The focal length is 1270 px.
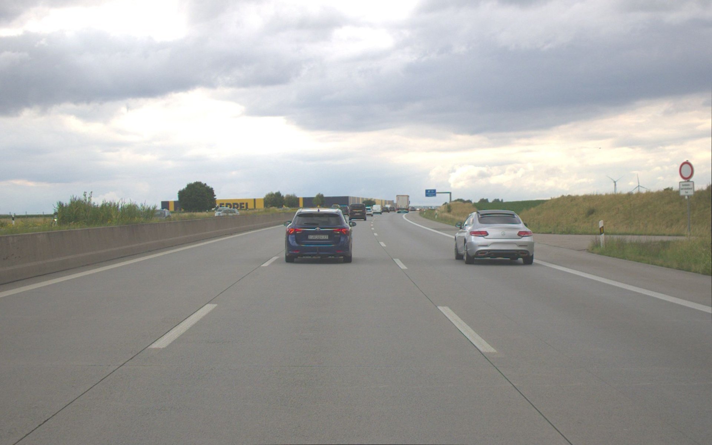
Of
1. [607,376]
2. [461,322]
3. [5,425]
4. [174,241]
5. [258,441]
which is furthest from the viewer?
[174,241]

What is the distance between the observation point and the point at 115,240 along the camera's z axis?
113 feet

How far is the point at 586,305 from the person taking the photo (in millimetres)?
19886

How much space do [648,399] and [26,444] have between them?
16.1 ft

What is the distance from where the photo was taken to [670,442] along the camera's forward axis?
8.33 m

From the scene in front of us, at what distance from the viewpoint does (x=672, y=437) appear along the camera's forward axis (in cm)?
854

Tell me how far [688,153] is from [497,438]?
44029mm

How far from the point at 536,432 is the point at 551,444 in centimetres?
48

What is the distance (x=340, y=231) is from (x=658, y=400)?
2147cm

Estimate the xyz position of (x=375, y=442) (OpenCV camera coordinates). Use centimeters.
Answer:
(14, 145, 824)

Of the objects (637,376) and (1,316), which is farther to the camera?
(1,316)

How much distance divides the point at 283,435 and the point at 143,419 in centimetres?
121

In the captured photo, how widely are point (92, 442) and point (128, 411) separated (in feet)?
3.95

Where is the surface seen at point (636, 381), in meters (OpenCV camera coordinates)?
(2.54, 1.45, 11.39)

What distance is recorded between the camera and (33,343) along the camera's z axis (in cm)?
1395

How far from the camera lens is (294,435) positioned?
8517 mm

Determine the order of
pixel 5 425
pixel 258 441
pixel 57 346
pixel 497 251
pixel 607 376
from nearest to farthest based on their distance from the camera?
pixel 258 441
pixel 5 425
pixel 607 376
pixel 57 346
pixel 497 251

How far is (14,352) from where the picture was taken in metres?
13.2

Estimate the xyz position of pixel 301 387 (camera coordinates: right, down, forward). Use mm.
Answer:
(-448, 1442, 10878)

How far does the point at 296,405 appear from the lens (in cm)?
985

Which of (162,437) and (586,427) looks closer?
(162,437)

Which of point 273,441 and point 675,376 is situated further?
point 675,376

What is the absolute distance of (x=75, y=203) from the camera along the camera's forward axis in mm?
39274
